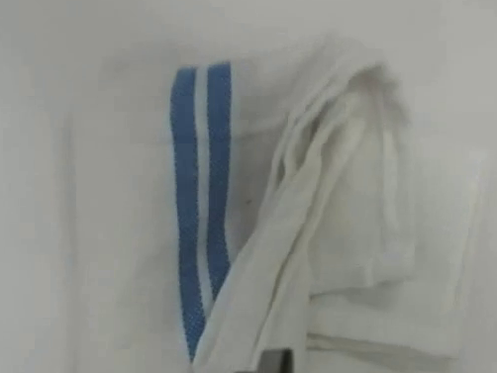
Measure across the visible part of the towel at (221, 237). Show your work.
True size ≈ 18.7 cm
Endpoints: (74, 237), (471, 239)
Size in the image = √((471 − 74)² + (239 − 237)²) = 397 px
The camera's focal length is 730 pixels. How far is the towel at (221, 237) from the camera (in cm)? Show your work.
Distance = focal length × true size ÷ size in the image = 730 × 18.7 ÷ 397 = 34.4 cm
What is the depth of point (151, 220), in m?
0.326
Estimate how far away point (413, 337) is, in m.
0.362
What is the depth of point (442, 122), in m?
0.353
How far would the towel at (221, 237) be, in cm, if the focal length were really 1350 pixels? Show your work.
Distance = focal length × true size ÷ size in the image = 1350 × 18.7 ÷ 397 = 63.6 cm
